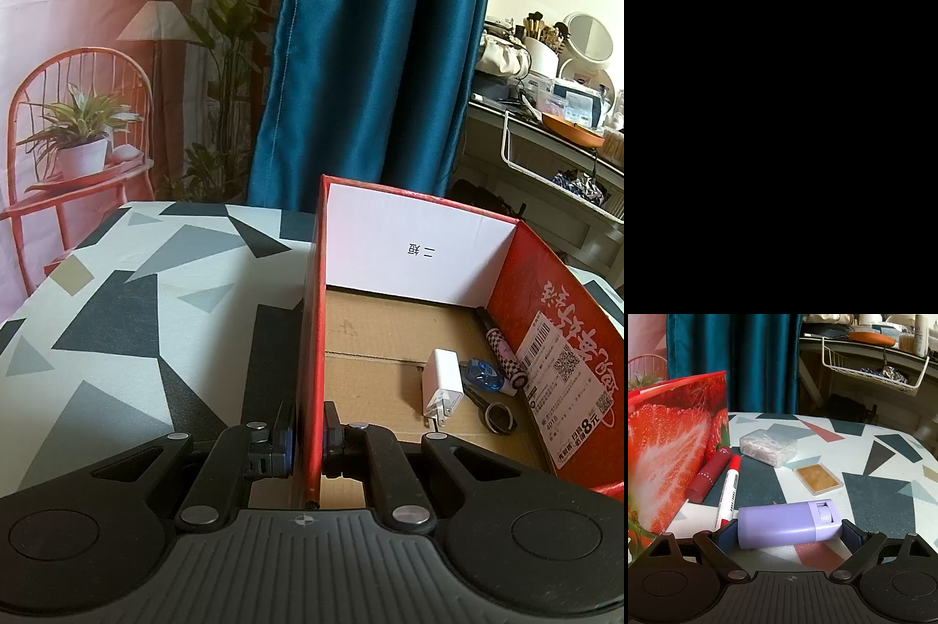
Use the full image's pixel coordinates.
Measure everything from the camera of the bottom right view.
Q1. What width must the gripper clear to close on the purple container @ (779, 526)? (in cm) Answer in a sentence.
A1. For the purple container @ (779, 526), the width is 3.2 centimeters.

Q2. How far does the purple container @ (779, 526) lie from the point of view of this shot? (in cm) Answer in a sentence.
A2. The purple container @ (779, 526) sits 12.6 centimeters from the camera.

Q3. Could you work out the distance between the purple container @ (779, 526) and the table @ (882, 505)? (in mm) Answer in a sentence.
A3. The purple container @ (779, 526) and the table @ (882, 505) sit about 146 millimeters from each other.

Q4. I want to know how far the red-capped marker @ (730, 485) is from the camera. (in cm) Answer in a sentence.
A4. Seen from the camera, the red-capped marker @ (730, 485) lies at a depth of 19.3 centimeters.

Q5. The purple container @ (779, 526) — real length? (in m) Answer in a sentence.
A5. The actual length of the purple container @ (779, 526) is close to 0.077 meters.

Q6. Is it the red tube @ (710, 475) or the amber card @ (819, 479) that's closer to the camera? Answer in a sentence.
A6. The nearer to the camera, of the red tube @ (710, 475) and the amber card @ (819, 479), is the red tube.

